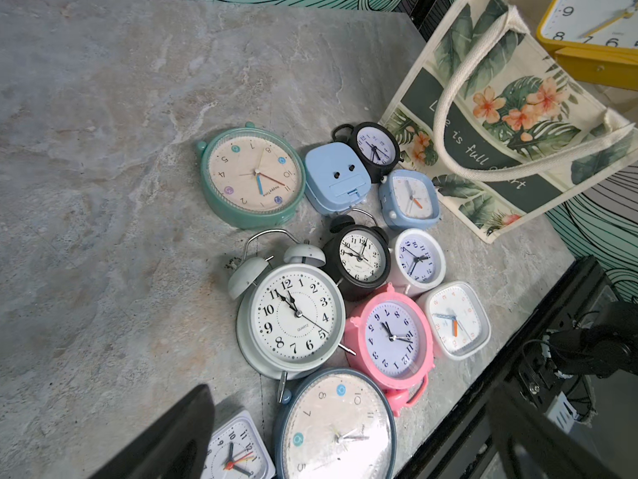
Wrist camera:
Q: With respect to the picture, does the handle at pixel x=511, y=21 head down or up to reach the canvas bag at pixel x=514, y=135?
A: down
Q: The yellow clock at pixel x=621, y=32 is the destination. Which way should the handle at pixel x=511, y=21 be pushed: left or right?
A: right
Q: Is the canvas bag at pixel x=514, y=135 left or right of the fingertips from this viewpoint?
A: right
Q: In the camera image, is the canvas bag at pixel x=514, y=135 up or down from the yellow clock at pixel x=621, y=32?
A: down
